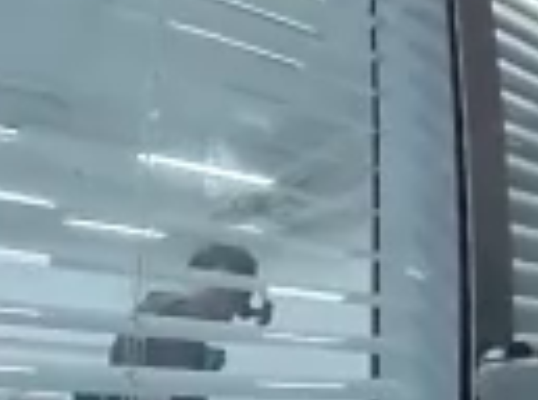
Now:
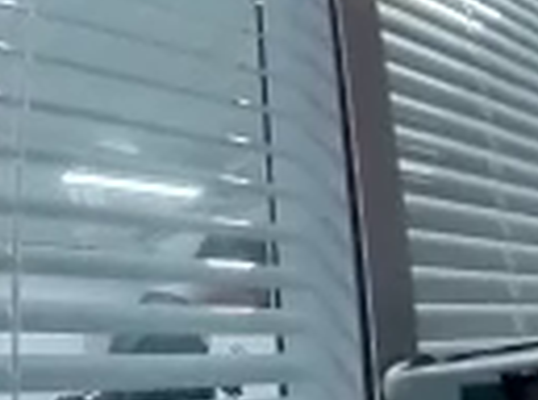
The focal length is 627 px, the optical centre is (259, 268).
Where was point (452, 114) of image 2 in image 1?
out of view
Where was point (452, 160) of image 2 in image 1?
out of view
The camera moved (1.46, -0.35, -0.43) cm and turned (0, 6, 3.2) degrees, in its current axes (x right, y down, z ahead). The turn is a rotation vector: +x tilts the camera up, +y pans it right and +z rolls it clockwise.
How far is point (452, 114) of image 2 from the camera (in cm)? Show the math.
Same point in image 1: out of view, so can't triangulate
Estimated depth ≈ 38.6 cm
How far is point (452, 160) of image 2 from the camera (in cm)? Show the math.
Same point in image 1: out of view, so can't triangulate
Estimated depth ≈ 37.5 cm
